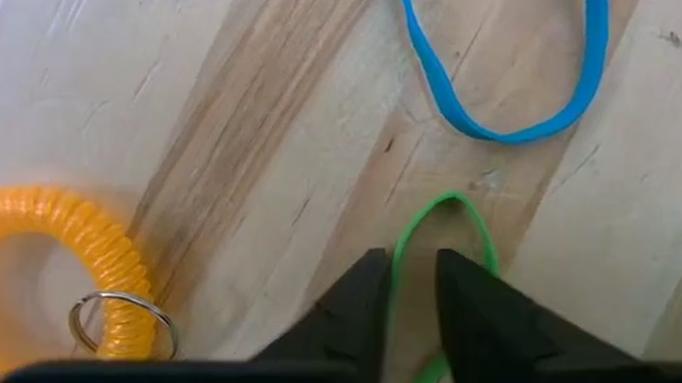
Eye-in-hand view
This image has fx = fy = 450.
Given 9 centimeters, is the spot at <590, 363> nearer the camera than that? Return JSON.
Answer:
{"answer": true}
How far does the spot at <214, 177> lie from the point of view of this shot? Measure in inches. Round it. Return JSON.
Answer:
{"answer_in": 4}
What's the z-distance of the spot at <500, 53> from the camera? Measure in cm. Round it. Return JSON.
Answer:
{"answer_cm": 10}
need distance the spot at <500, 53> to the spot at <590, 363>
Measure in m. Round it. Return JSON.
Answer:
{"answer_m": 0.07}
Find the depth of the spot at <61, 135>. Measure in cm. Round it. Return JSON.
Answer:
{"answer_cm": 11}
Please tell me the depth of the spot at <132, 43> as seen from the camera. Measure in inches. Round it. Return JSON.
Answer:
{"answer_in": 4}
